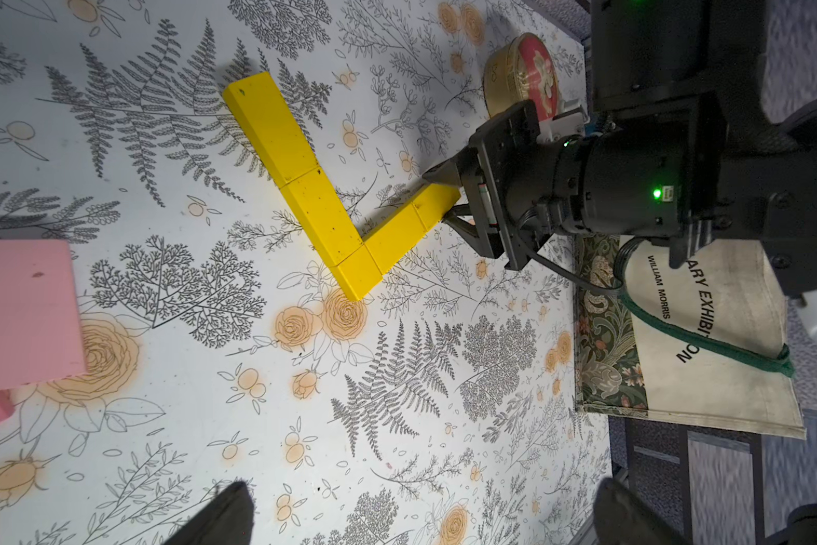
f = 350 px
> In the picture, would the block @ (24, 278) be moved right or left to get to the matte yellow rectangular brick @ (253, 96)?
right
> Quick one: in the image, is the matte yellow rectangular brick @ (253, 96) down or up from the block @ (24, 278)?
up
